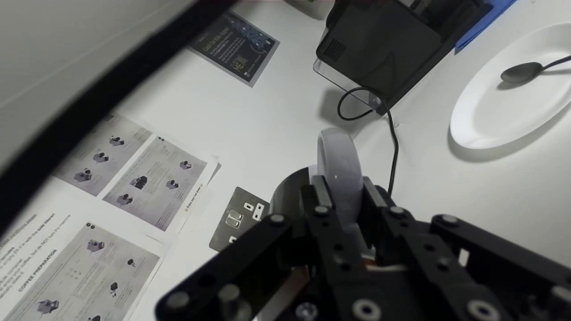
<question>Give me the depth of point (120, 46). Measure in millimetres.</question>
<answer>About 697 millimetres.</answer>
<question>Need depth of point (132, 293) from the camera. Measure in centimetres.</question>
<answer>Roughly 43.9 centimetres from the viewpoint.</answer>
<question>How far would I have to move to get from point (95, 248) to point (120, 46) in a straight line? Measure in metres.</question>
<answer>Around 0.473 metres, point to point.</answer>
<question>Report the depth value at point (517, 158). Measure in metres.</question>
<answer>Estimated at 0.362 metres.</answer>
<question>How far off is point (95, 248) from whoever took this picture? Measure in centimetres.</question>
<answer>Looks like 44.8 centimetres.</answer>
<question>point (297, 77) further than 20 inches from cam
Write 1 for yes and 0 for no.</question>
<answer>1</answer>
